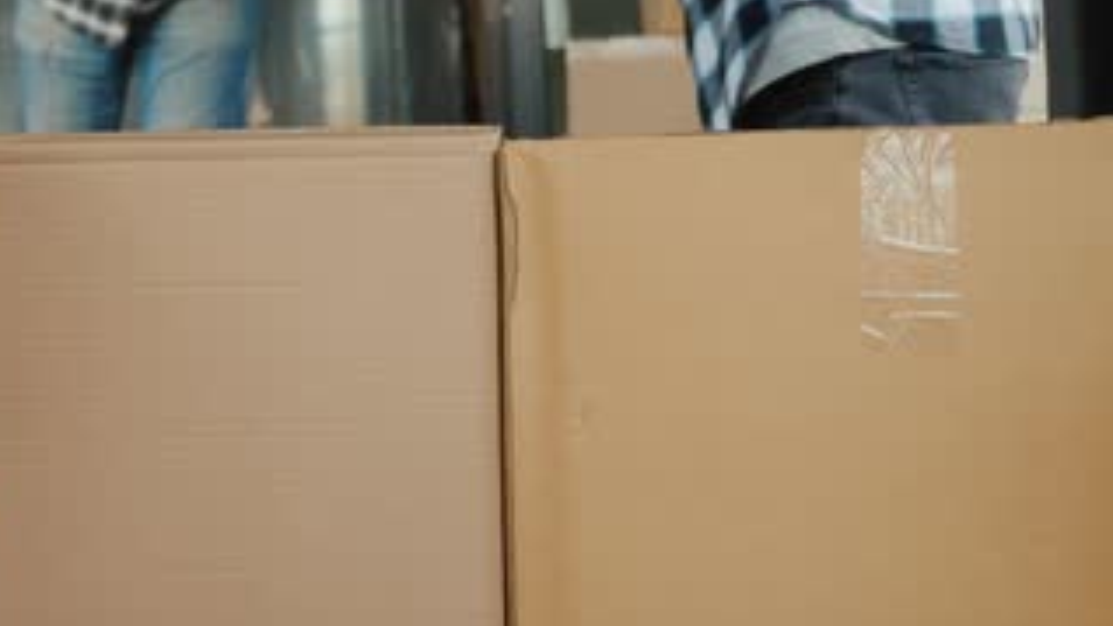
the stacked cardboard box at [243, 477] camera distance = 1.96 m
